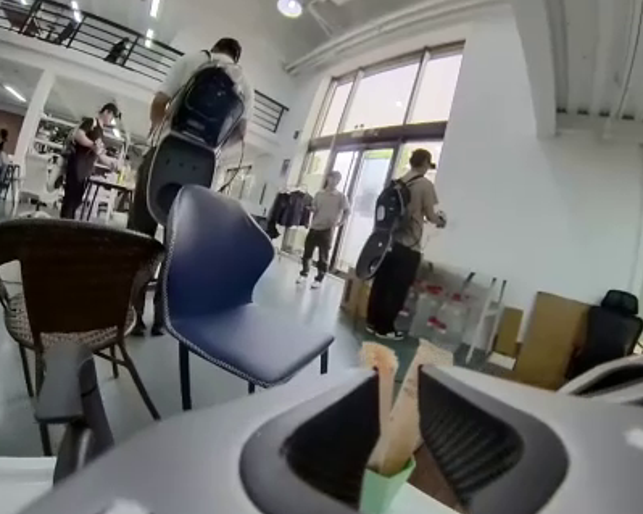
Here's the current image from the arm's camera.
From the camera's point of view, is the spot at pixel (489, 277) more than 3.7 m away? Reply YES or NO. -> NO
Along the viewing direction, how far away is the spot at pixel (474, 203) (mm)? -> Around 2240 mm
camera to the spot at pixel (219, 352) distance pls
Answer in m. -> Around 0.59 m
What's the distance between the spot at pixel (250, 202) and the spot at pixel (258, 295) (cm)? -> Around 361 cm
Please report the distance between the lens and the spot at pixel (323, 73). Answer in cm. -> Around 485 cm
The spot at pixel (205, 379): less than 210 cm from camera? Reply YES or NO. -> YES
